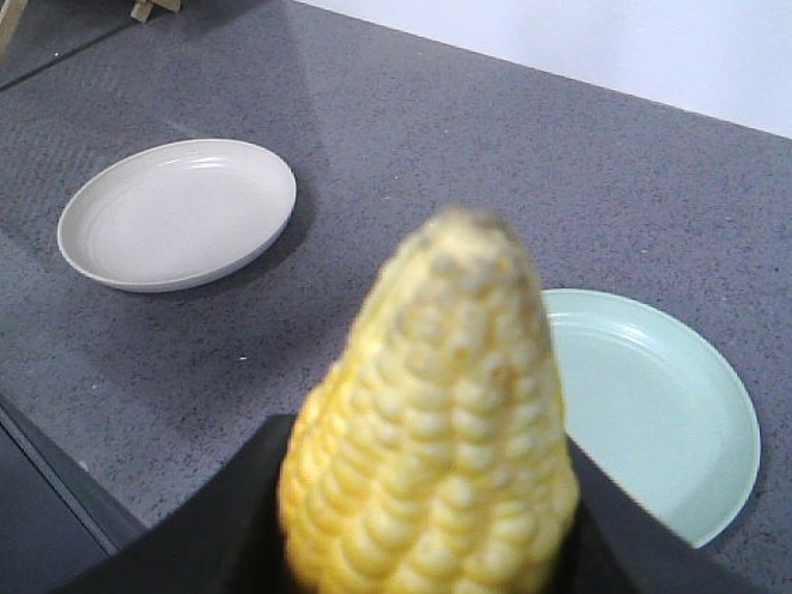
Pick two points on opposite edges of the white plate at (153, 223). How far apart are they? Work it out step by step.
Real size ≈ 20.2 cm
Edge pixels: (61, 254), (292, 177)
Size in pixels = √((292 - 61)² + (254 - 177)²) = 243 px
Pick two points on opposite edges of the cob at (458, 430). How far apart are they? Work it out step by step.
Real size ≈ 3.7 cm
Edge pixels: (293, 430), (561, 430)
Size in pixels = 561 - 293 = 268 px
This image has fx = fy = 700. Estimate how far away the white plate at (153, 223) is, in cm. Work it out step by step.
Distance = focal length · real size / size in pixels = 700 · 20.2 / 243 = 58.2 cm
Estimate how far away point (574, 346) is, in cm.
47.6
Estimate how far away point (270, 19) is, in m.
0.925
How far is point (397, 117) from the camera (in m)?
0.730
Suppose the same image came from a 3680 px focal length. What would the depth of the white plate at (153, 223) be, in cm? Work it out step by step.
Distance = focal length · real size / size in pixels = 3680 · 20.2 / 243 = 305.9 cm
